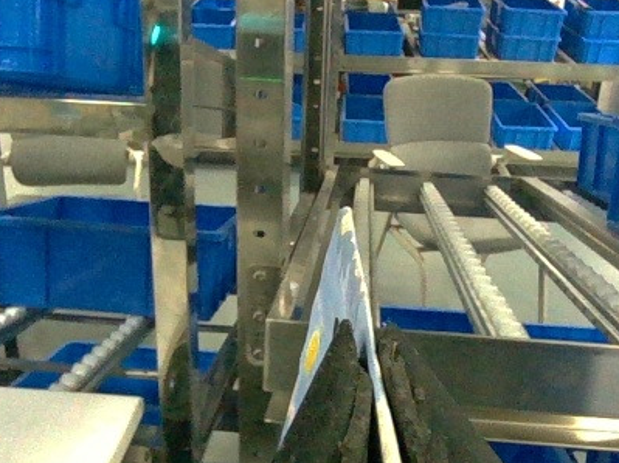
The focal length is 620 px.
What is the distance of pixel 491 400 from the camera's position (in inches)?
21.79

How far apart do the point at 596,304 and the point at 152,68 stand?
1.890 ft

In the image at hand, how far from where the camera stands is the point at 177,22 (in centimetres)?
54.5

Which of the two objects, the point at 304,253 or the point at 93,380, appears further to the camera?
the point at 93,380

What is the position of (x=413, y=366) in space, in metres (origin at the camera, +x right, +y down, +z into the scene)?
(0.014, 0.018, 0.086)

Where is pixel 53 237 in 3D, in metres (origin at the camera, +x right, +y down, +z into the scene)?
(-0.457, 0.010, 1.122)

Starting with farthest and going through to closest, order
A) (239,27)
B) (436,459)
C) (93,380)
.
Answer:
(93,380) > (239,27) > (436,459)

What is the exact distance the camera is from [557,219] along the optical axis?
113.9 centimetres

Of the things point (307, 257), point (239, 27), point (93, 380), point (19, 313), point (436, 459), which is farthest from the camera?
point (19, 313)

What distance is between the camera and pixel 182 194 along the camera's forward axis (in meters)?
0.607

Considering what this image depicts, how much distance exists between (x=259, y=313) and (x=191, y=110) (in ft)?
0.753

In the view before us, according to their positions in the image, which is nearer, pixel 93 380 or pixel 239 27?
pixel 239 27

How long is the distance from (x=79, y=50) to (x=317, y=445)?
26.57 inches

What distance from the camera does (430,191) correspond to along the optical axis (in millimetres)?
1314

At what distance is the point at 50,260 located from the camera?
1137 mm

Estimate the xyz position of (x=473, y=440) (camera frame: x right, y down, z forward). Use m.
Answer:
(0.019, 0.025, 0.075)

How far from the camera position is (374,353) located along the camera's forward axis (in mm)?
88

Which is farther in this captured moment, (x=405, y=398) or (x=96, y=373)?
(x=96, y=373)

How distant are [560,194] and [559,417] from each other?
0.767 metres

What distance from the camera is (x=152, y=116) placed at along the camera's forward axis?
0.578 meters

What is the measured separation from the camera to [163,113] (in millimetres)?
576

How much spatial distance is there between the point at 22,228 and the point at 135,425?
56.5cm

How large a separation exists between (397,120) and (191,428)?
58.64 inches
